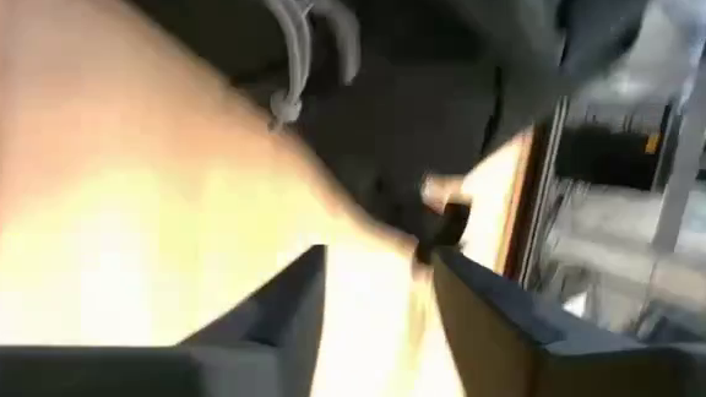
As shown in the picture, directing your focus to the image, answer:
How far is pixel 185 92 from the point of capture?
20.5 centimetres

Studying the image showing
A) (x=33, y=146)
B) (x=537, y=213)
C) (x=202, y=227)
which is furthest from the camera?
(x=537, y=213)

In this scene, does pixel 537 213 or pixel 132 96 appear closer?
pixel 132 96

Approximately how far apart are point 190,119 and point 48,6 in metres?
0.072

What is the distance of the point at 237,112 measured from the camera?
0.732ft

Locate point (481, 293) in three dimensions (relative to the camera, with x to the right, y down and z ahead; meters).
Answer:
(0.025, 0.019, 0.078)

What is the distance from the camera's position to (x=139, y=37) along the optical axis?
188 mm

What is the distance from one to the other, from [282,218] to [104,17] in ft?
0.454

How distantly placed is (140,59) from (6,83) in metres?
0.052

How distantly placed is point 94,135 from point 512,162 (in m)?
0.360

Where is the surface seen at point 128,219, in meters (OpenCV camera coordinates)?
(-0.113, 0.011, 0.200)

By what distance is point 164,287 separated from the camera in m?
0.218

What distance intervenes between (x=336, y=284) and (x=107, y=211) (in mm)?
158

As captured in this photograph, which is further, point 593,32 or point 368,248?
point 368,248

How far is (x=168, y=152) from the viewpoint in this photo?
20.6cm

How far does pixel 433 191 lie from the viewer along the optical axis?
0.336 metres

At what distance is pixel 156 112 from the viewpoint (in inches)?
7.82

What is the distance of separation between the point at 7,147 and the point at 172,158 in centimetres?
6.5

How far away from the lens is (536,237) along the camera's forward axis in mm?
450

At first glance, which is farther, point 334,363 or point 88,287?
point 334,363

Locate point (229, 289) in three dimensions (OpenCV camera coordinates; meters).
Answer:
(-0.075, 0.055, 0.242)

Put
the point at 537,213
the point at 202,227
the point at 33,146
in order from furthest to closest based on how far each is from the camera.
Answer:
the point at 537,213
the point at 202,227
the point at 33,146

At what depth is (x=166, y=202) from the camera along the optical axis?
21.0 centimetres
